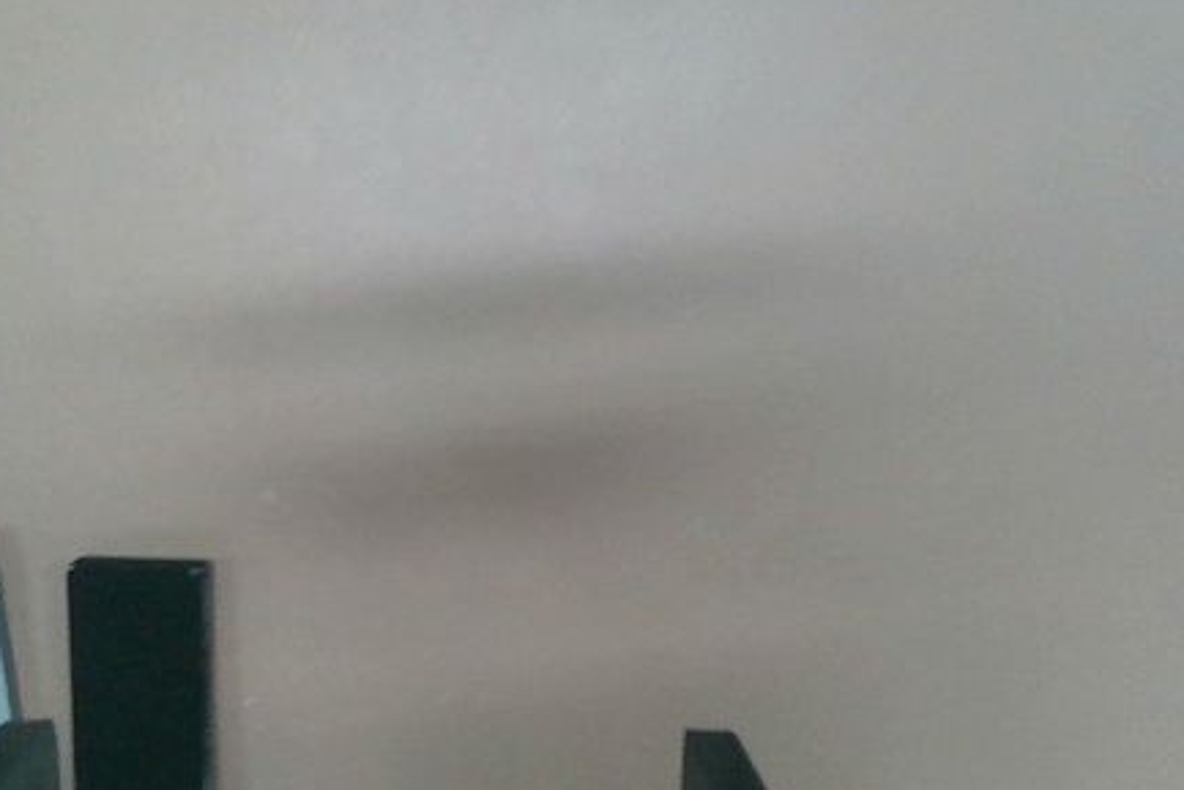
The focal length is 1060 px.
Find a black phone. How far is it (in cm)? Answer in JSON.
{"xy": [138, 610], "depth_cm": 52.6}
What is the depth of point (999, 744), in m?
0.536
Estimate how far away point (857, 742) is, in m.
0.537
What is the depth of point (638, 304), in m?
0.504
